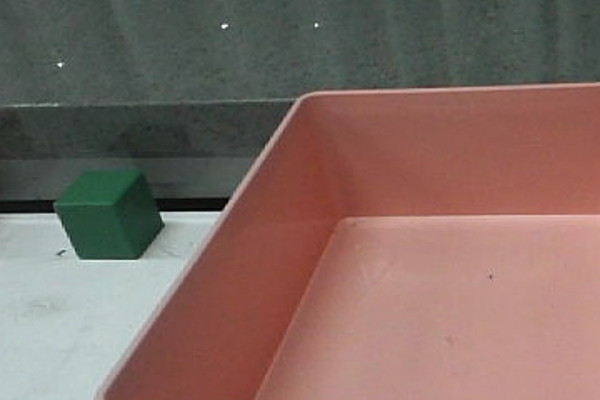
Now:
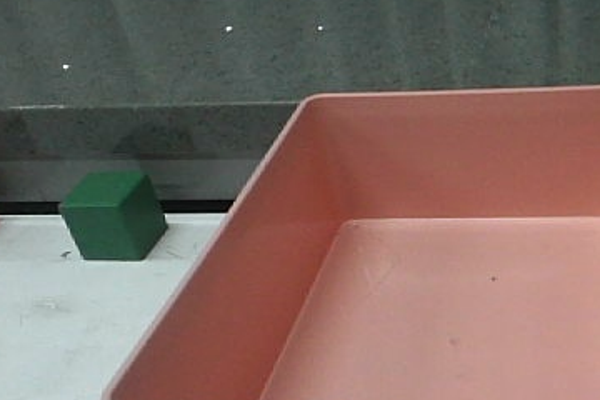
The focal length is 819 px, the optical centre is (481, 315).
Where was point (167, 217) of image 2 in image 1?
[163, 215]
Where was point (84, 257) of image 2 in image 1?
[79, 256]
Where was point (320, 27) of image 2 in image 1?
[317, 24]
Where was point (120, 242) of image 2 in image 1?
[116, 241]
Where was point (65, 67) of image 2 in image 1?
[60, 65]
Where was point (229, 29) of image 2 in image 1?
[225, 26]
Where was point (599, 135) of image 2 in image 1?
[596, 133]
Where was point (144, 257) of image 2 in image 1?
[139, 256]
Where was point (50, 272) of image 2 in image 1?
[46, 271]
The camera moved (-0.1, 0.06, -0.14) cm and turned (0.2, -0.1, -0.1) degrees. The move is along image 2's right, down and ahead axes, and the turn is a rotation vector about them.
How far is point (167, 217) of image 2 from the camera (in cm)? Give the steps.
Same point in image 1: (163, 215)
Lens distortion: small
With the camera's turn undone = (163, 215) rotated by (-0.2, 0.1, 0.1) degrees = (165, 217)
Disparity in x = 165 - 167 = -2 px, too small to triangulate
Estimated depth: about 66.3 cm
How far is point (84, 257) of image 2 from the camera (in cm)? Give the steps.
Same point in image 1: (79, 256)
Lens distortion: small
With the camera's turn undone = (79, 256) rotated by (-0.2, 0.1, 0.1) degrees = (81, 258)
Disparity in x = 81 - 84 = -3 px, too small to triangulate
Estimated depth: about 62.4 cm
